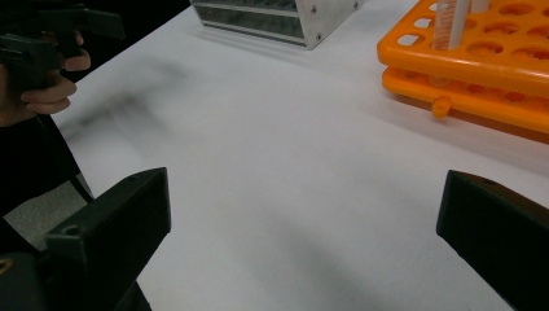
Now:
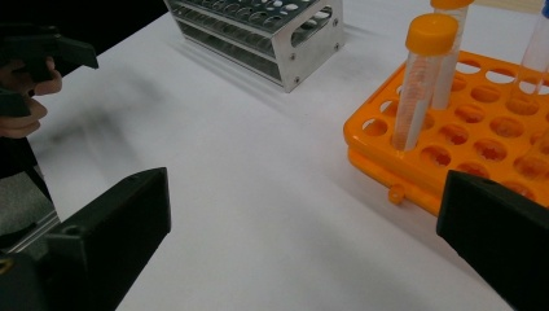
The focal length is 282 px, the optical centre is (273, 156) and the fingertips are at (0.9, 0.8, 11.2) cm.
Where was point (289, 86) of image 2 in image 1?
[311, 42]
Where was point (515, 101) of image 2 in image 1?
out of view
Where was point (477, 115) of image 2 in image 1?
[525, 11]
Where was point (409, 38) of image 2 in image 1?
out of view
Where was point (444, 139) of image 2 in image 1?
[492, 33]
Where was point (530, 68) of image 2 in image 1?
out of view
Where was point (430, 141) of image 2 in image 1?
[476, 38]
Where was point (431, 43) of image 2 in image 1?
out of view
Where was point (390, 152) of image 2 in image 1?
[432, 54]
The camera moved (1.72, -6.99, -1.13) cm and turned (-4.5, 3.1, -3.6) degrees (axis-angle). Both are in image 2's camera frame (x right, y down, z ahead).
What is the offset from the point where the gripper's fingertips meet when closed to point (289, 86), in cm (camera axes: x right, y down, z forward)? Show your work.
In image 1: (311, 42)
Lens distortion: small
With the camera's turn undone = (311, 42) rotated by (4.5, -3.1, 3.6) degrees = (305, 18)
Disparity in y = 18 - 86 = -68 px
Pixels from centre = 18 - 156 = -138 px
Depth = (focal length · move down - pixels from centre · move ahead) / disparity = (282 · (-6.99) - (-138) · (-1.13)) / (-68) = (-1971.18 - 155.94) / (-68) = -2127.12 / (-68) = 31.3 cm
Right of the camera = (x - centre x) · depth / focal length = (289 - 273) · 31.3 / 282 = 1.8 cm
Down from the camera = (y - centre y) · depth / focal length = (86 - 156) · 31.3 / 282 = -7.8 cm
From the fingertips = (right, down, depth) - fingertips = (1.8, -7.8, 31.3) - (0.9, 0.8, 11.2) = (0.9, -8.6, 20.1) cm
Between the fingers? no
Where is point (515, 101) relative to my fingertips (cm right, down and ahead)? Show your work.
In image 1: out of view, so can't triangulate
Depth ≈ 19.0 cm
Right of the camera ≈ 16.5 cm
Down from the camera ≈ -3.7 cm
From the fingertips = (right, down, depth) - fingertips = (16.5, -3.7, 19.0) - (0.9, 0.8, 11.2) = (15.6, -4.5, 7.8) cm
Between the fingers? no
